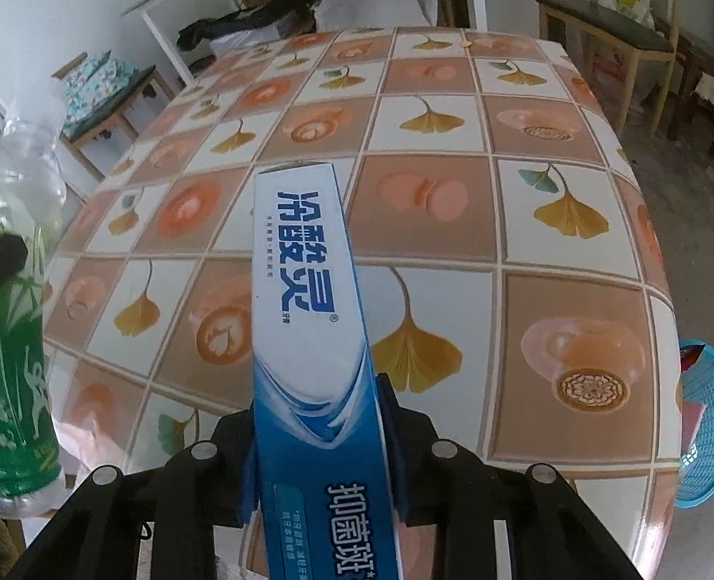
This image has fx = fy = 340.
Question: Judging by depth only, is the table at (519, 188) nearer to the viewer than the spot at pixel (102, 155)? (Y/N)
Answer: Y

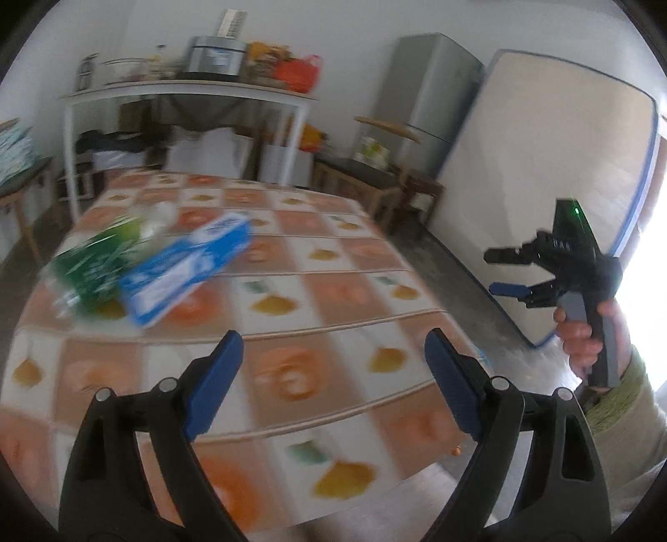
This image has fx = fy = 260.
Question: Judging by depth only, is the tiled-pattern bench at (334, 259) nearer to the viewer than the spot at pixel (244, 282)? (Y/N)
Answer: N

